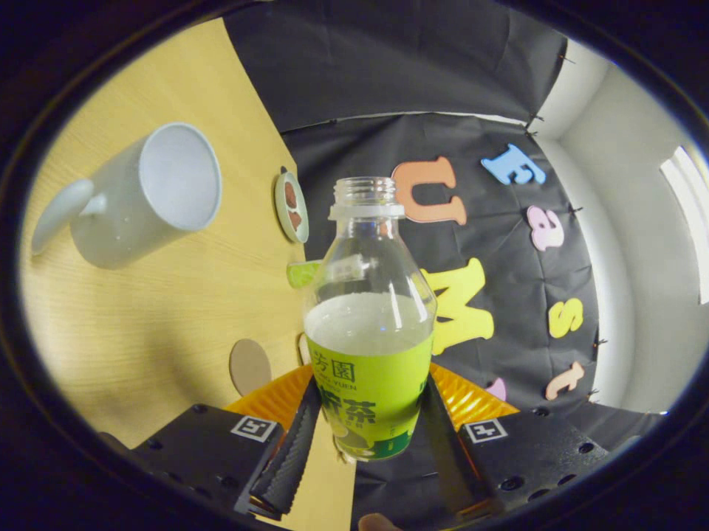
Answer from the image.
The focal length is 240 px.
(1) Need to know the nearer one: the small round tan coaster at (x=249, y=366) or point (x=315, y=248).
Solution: small round tan coaster at (x=249, y=366)
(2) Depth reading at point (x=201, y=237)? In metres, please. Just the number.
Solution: 0.258
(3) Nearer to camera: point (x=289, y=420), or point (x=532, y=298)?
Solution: point (x=289, y=420)
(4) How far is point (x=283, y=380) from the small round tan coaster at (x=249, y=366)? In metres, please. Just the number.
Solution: 0.244
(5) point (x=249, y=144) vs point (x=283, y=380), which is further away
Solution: point (x=249, y=144)
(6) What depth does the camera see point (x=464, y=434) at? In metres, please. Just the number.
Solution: 0.056
